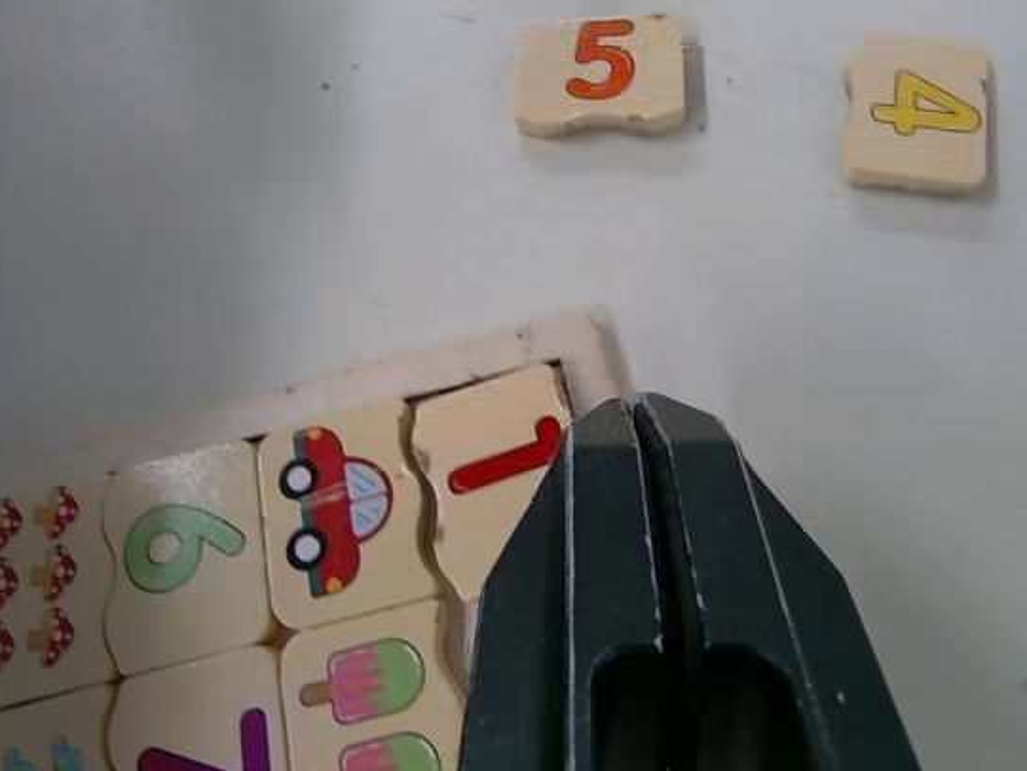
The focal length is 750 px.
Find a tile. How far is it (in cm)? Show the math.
Pixel: (183, 513)
Endpoints: (171, 459), (194, 657)
Size in pixels = sqrt((194 - 171)^2 + (657 - 459)^2) = 199 px
Real size: about 3.5 cm
Distance from the camera = focal length * real size / size in pixels = 750 * 3.5 / 199 = 13.2 cm
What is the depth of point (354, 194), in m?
0.156
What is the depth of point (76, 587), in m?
0.129
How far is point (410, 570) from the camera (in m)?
0.125
